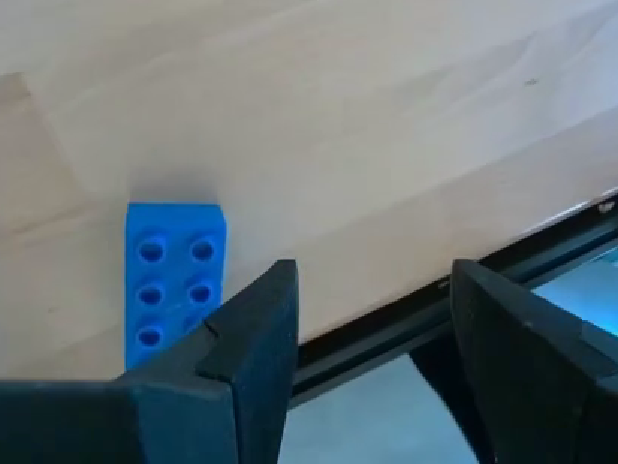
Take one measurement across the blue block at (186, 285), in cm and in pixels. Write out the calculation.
Actual span ≈ 3.2 cm
Endpoints: (127, 285), (222, 286)
Apparent span = √((222 - 127)² + (286 - 285)²) = 95 px
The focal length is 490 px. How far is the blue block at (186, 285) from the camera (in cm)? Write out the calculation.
Distance = focal length × actual span / apparent span = 490 × 3.2 / 95 = 16.5 cm
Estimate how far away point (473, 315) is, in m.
0.09
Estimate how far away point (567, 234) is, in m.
0.24
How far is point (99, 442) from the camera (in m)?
0.04
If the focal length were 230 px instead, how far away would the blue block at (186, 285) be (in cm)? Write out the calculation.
Distance = focal length × actual span / apparent span = 230 × 3.2 / 95 = 7.7 cm
